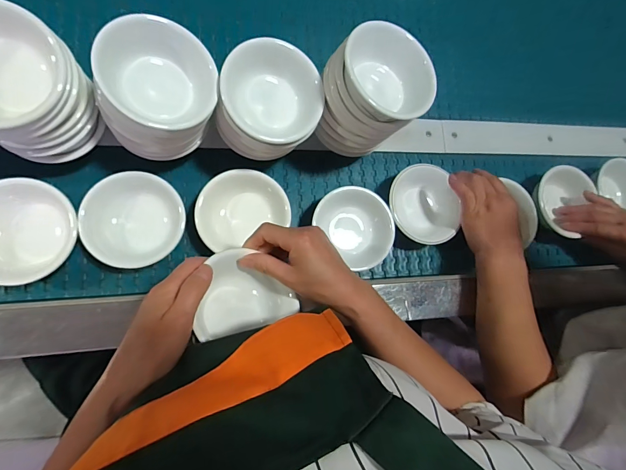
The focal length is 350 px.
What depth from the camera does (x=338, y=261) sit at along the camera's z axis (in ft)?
1.139

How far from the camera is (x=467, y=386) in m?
0.374

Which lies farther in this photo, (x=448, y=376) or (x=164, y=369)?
(x=448, y=376)

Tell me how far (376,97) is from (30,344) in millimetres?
467

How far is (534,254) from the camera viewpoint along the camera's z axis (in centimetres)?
56.2

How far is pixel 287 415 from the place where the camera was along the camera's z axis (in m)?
0.208

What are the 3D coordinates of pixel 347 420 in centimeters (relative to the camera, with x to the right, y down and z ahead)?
(2.0, 10.5, 20.0)

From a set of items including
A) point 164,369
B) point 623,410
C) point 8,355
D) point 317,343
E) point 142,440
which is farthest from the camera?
point 8,355

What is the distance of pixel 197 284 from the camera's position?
30.2 cm

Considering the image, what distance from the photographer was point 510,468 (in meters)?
0.188

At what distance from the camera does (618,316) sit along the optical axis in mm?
429

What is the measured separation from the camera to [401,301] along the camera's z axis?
46.4 centimetres

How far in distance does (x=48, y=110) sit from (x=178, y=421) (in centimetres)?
31.4

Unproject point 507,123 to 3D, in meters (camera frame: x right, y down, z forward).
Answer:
(0.330, -0.188, 0.584)

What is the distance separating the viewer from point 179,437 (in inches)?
7.94

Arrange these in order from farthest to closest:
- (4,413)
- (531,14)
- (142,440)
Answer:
(4,413)
(531,14)
(142,440)

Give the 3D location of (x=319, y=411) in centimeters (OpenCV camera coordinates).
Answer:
(0.4, 10.4, 20.7)

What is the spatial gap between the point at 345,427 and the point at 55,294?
391 mm

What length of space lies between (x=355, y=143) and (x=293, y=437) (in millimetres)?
333

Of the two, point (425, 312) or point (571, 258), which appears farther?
point (571, 258)

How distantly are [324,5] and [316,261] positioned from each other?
44.1 cm

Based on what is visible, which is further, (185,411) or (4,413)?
(4,413)

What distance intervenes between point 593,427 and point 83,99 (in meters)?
0.594
